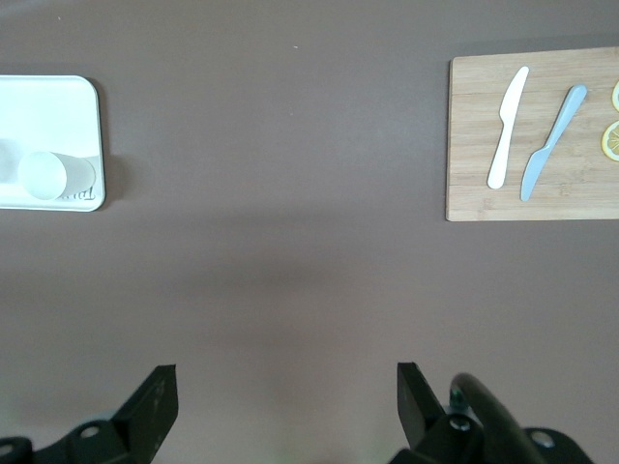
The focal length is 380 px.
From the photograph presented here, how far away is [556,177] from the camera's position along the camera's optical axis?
1.813 ft

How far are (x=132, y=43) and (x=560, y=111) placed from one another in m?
0.658

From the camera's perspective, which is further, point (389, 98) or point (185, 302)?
point (185, 302)

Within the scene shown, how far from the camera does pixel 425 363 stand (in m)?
0.633

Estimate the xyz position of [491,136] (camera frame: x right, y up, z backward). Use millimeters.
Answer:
(266, 143, -550)

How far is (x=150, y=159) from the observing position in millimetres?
620

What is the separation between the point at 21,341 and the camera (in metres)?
0.708

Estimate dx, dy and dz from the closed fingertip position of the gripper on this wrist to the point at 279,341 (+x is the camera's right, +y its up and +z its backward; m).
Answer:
(-0.046, -0.129, -0.489)

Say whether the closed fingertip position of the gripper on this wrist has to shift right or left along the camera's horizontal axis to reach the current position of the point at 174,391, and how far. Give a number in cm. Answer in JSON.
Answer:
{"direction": "left", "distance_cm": 4.4}

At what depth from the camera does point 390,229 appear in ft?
1.969

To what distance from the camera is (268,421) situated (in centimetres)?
68.4

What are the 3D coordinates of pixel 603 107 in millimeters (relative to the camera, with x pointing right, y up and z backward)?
(417, 180, -531)

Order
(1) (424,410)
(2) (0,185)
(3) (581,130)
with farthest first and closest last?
(2) (0,185) > (3) (581,130) > (1) (424,410)

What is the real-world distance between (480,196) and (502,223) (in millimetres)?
60

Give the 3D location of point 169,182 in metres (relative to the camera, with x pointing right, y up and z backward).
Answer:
(-0.237, 0.086, -0.623)

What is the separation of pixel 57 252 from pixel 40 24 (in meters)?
0.379

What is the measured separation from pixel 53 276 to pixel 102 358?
0.572ft

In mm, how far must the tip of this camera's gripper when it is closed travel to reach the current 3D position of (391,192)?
464

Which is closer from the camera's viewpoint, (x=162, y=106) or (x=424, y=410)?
(x=424, y=410)

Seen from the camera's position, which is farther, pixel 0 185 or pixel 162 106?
pixel 0 185

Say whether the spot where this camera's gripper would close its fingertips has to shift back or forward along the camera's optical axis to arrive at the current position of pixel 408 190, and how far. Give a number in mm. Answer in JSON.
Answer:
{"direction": "forward", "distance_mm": 423}

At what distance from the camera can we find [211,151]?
1.991 ft

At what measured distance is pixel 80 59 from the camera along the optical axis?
23.71 inches

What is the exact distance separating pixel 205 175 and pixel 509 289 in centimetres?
52.6

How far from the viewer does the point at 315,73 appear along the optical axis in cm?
57.0

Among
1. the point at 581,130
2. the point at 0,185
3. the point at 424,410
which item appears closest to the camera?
the point at 424,410

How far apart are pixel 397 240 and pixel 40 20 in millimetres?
674
